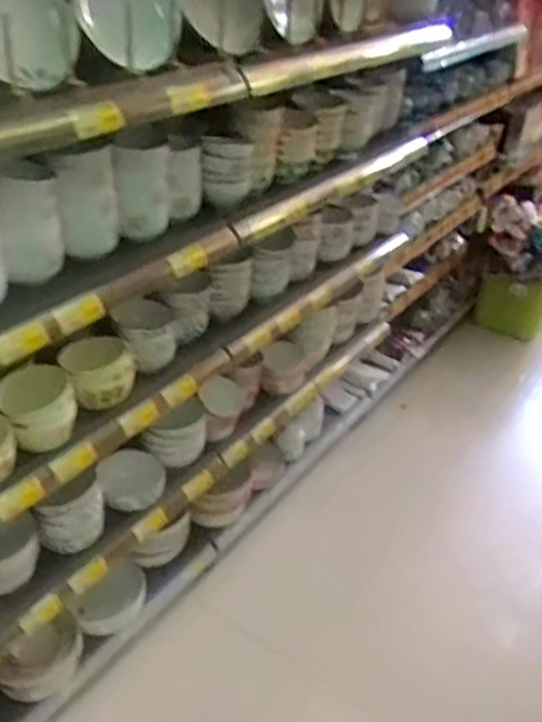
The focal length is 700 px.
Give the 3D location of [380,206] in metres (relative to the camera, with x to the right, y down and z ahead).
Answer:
(0.322, -0.455, 2.143)

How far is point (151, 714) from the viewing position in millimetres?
1606

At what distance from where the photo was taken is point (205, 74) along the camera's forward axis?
1.193m

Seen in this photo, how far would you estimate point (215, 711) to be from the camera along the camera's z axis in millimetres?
1706

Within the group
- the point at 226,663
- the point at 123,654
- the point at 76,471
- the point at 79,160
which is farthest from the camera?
the point at 226,663

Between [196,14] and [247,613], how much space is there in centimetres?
143.5

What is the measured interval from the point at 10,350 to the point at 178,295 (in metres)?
0.511

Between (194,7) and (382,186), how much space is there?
1124 mm

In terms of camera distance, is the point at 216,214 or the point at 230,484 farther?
the point at 230,484

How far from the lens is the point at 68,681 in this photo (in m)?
1.497

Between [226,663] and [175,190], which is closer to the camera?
[175,190]

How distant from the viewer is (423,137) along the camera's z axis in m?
2.304

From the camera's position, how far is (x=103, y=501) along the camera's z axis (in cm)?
140.5

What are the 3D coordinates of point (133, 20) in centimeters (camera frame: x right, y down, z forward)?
(-20.3, -49.7, 105.8)

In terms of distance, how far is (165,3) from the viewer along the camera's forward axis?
1114mm

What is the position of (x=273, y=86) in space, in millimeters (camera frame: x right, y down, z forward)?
(2, -559, 1484)

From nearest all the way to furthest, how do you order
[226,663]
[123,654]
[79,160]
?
[79,160] → [123,654] → [226,663]

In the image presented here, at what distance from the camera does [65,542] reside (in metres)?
1.333

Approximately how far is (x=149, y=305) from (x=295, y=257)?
0.491 m

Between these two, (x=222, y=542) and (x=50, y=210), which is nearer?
(x=50, y=210)

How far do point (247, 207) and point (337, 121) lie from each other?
1.118 feet

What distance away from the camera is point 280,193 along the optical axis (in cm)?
166.5

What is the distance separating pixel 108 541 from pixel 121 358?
0.445m
